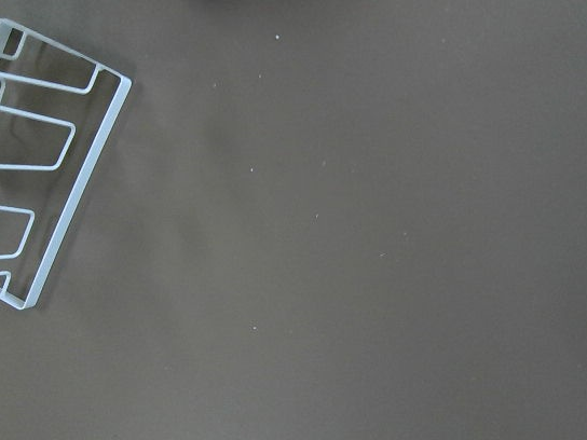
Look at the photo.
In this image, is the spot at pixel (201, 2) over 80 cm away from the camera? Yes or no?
No
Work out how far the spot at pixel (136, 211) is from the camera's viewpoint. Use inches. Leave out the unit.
17.6
